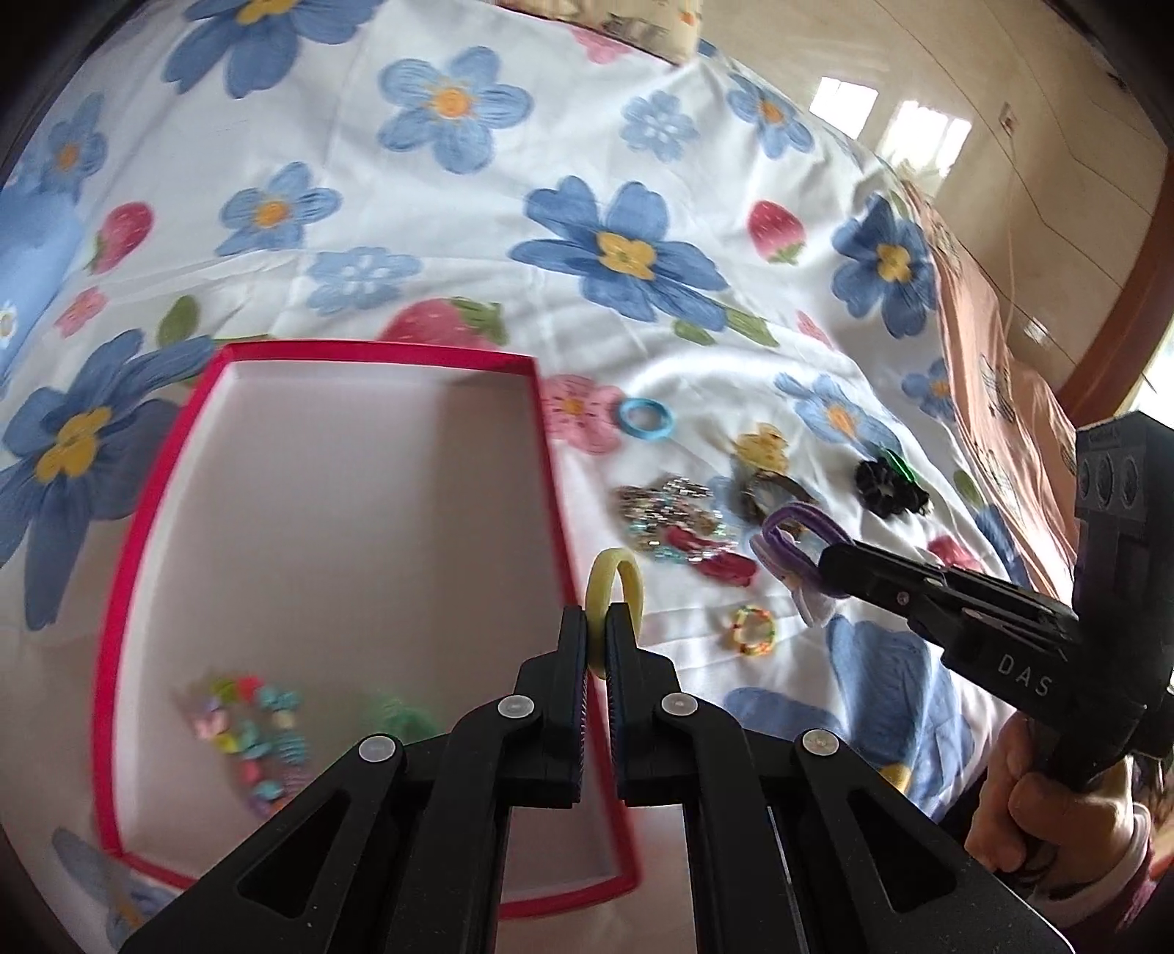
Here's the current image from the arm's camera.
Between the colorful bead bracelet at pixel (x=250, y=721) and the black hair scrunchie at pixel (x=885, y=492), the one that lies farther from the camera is the black hair scrunchie.
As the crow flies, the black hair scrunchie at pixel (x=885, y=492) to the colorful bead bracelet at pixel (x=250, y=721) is 48.1 cm.
